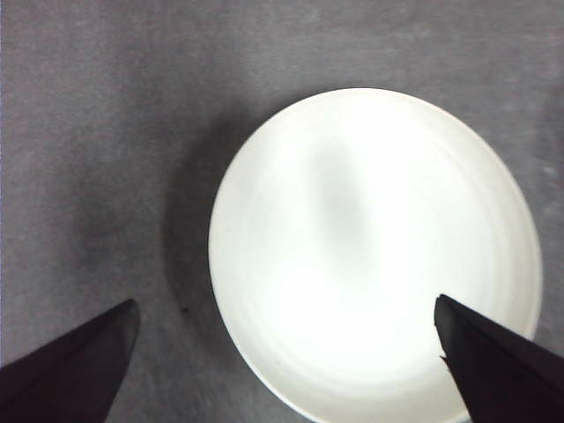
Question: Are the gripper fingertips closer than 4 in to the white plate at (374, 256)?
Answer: no

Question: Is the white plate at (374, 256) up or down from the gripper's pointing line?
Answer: down

